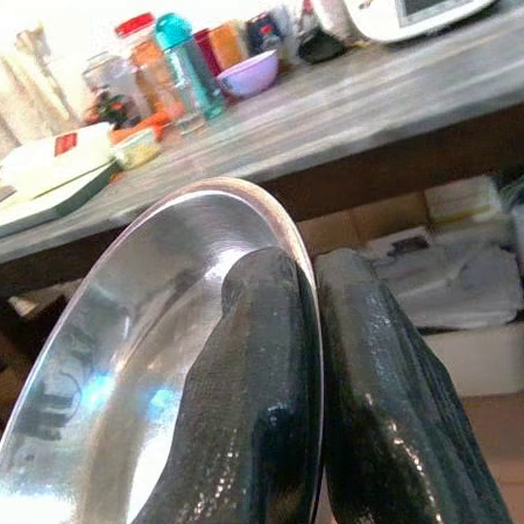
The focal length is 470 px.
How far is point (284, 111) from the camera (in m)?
0.749
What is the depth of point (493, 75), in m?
0.492
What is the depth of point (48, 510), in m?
0.173
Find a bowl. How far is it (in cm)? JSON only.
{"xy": [245, 79], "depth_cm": 96.5}
